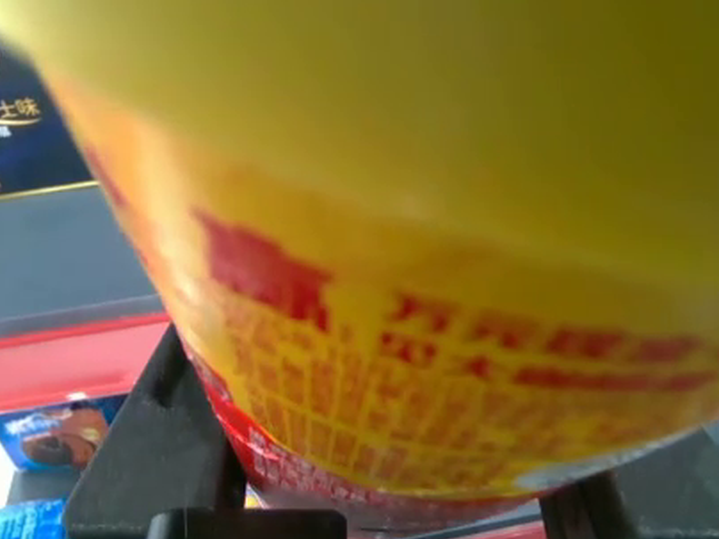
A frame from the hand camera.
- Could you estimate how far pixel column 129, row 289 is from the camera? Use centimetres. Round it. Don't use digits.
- thirty centimetres
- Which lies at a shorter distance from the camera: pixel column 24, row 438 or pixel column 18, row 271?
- pixel column 18, row 271
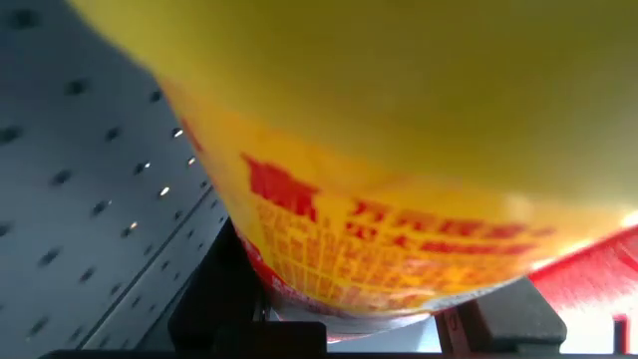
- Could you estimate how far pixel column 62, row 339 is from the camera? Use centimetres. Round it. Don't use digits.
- fifteen centimetres
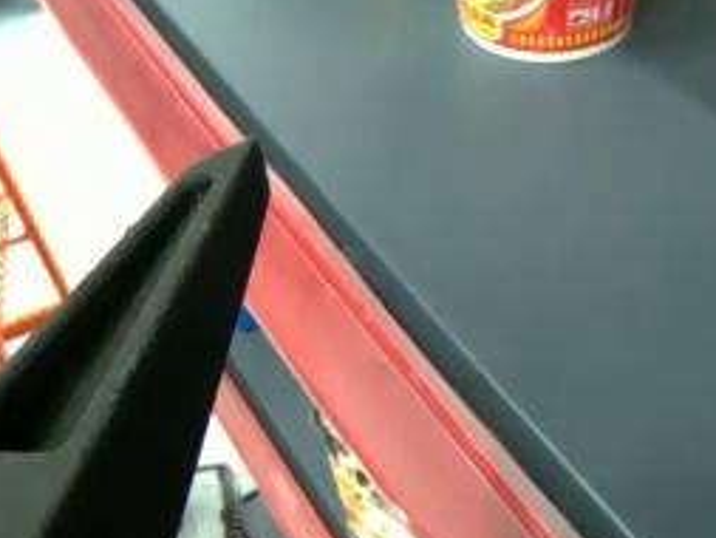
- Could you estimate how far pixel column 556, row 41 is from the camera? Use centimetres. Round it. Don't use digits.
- thirty-three centimetres
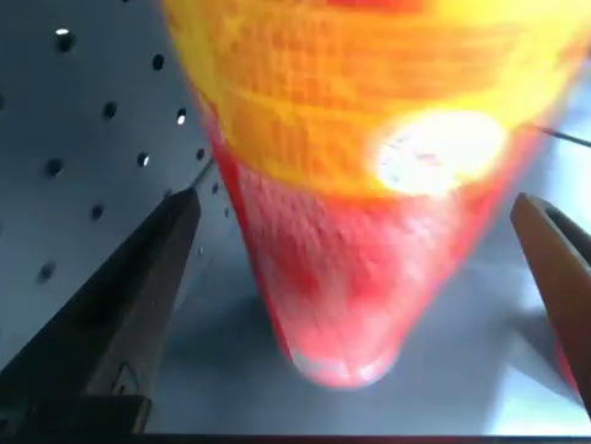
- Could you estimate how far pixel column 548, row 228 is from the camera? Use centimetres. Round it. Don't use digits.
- ten centimetres
